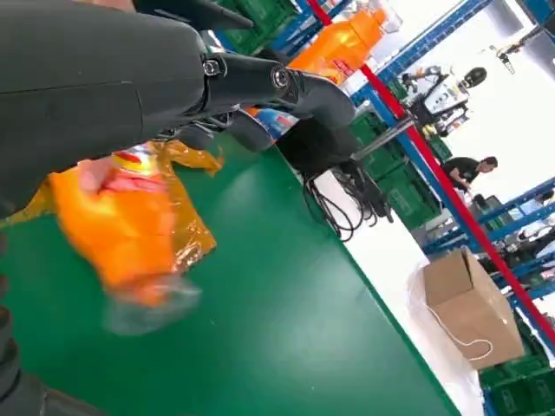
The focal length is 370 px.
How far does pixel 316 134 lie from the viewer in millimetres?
699

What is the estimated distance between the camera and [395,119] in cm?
208.6

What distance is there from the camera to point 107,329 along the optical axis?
27.8 cm

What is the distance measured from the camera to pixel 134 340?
29.2 centimetres
